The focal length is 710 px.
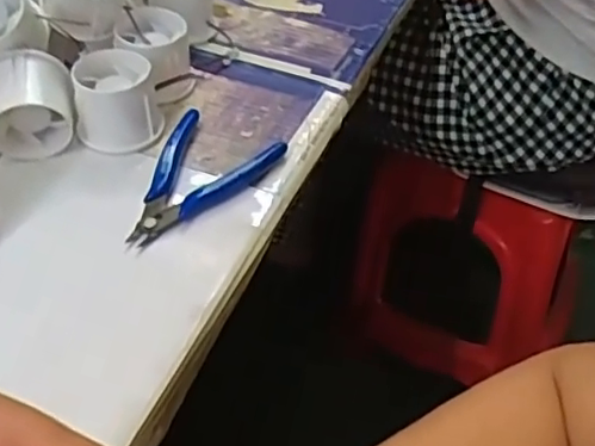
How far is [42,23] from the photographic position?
495 millimetres

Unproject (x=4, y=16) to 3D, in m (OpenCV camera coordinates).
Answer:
(-0.190, -0.135, 0.477)

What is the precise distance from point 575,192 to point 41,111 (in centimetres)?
60.5

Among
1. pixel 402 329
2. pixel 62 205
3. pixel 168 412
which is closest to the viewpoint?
pixel 168 412

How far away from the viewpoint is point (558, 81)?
0.767m

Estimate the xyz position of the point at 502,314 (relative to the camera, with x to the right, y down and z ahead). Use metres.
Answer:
(0.304, 0.135, 1.044)

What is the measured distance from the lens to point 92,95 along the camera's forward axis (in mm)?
475

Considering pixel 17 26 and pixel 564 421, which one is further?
pixel 17 26

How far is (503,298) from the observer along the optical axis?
40.36 inches

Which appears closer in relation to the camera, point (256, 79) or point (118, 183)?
point (118, 183)

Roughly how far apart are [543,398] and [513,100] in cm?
50.8

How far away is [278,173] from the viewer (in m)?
0.496

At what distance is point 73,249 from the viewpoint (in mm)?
448

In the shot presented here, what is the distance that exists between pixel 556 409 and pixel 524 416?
0.019 metres

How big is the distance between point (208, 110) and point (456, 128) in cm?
36.1

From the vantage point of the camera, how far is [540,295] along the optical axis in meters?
1.012

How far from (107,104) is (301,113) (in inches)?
5.45

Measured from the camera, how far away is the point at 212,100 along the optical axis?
1.782 ft

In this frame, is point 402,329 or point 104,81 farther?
point 402,329

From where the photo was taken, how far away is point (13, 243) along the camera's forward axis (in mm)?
445

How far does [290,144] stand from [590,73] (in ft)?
1.384

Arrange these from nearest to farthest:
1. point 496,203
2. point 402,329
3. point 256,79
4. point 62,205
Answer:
point 62,205 → point 256,79 → point 496,203 → point 402,329

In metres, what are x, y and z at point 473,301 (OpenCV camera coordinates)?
(0.258, 0.114, 1.033)
